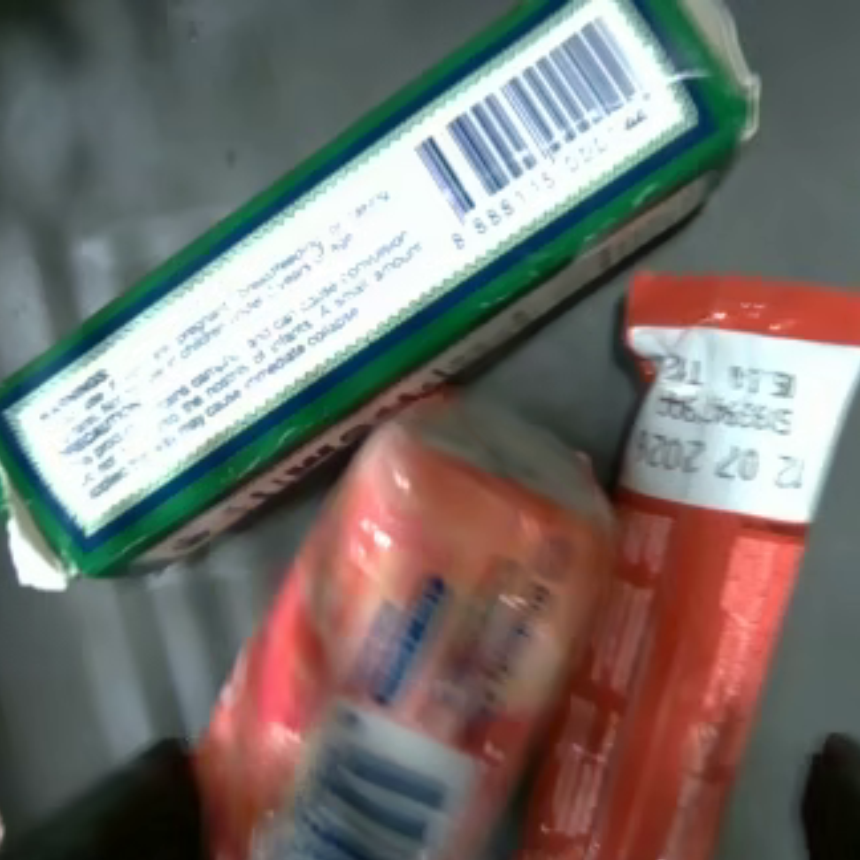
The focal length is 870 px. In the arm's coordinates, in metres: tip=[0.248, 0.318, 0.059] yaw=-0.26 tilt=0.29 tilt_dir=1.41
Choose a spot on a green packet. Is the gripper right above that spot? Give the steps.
Green packet: pixel (545, 155)
Spot straight below the gripper: (501, 784)
Gap right in the image ≈ 0.004 m
Gap up in the image ≈ 0.068 m
Image right, in the arm's axes = (cos(yaw), sin(yaw)) = (cos(-0.26), sin(-0.26)) = (0.966, -0.257)
Image up, in the arm's axes = (-sin(yaw), cos(yaw)) = (0.257, 0.966)
Move = gap right × image right + gap up × image up = 0.004 × (0.966, -0.257) + 0.068 × (0.257, 0.966) = (0.021, 0.065) m
New position = tip + move = (0.248, 0.318) + (0.021, 0.065) = (0.269, 0.383) m
Distance to move = √(0.021² + 0.065²) = 0.068 m
Lined up (within 0.02 m)? 0.068 ≥ 0.02, so no
